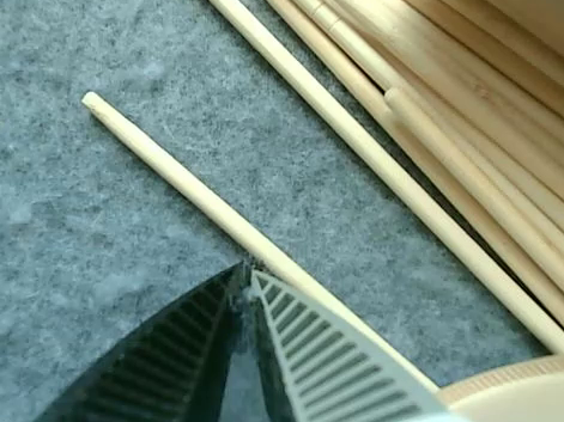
Camera distance of the lone round chopstick near (171, 177)? Answer in a sentence. The camera sees the lone round chopstick near (171, 177) at a depth of 5.4 in.
So which is further, the point at (313, 311) or the point at (168, 197)? Answer in a sentence. Measured from the camera, the farther of the point at (313, 311) and the point at (168, 197) is the point at (168, 197).
Looking at this photo, what's the depth of the point at (141, 378)? Answer in a sentence. Looking through the camera, the point at (141, 378) is about 3.6 in away.
Estimate the true distance between the point at (489, 163) and the lone round chopstick near (171, 177). Answer in a sentence. The distance from the point at (489, 163) to the lone round chopstick near (171, 177) is 3.1 in.
What depth would a depth sensor at the camera report for the point at (134, 60)? Answer in a sentence. In camera coordinates, the point at (134, 60) has a depth of 5.6 in.
Guess how far the point at (489, 163) is from the lens. Answer in a sentence. The estimated depth of the point at (489, 163) from the camera is 5.2 in.
Estimate the distance between the camera and the point at (470, 106). Answer in a sentence. The distance from the camera to the point at (470, 106) comes out to 5.1 in.
